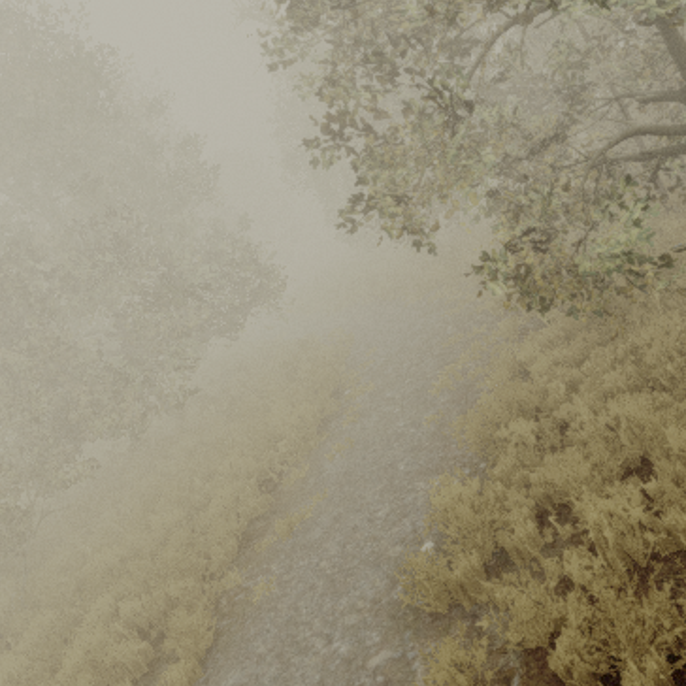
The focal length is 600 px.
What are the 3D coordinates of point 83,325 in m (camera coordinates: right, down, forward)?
(-8.96, -0.76, 21.43)

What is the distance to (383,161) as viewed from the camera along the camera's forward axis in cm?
895

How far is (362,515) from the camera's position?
8728 millimetres

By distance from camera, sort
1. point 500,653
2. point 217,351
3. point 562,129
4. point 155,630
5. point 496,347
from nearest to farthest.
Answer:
1. point 500,653
2. point 155,630
3. point 562,129
4. point 496,347
5. point 217,351

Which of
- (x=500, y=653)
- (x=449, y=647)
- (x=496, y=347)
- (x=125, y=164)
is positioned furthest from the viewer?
(x=125, y=164)

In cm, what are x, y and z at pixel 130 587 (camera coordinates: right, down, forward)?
(-295, 332, 922)

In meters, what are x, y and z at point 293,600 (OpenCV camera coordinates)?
(-0.58, 3.00, 7.82)

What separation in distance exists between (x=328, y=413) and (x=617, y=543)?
28.0ft

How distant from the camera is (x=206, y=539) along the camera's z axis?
34.7 ft

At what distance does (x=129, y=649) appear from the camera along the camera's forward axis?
8176mm

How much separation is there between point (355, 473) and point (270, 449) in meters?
3.13

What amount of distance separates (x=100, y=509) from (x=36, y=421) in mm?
2464

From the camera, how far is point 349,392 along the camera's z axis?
14037 mm

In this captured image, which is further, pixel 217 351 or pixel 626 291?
pixel 217 351

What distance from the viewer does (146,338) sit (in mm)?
16274

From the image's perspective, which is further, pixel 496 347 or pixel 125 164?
pixel 125 164

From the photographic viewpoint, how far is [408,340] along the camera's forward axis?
1547 cm

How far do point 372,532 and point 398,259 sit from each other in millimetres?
19743

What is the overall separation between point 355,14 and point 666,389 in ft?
19.5

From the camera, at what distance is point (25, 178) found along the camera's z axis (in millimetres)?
18492

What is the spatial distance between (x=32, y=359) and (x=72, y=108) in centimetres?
654

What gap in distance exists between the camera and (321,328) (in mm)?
23136

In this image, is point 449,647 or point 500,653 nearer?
point 449,647
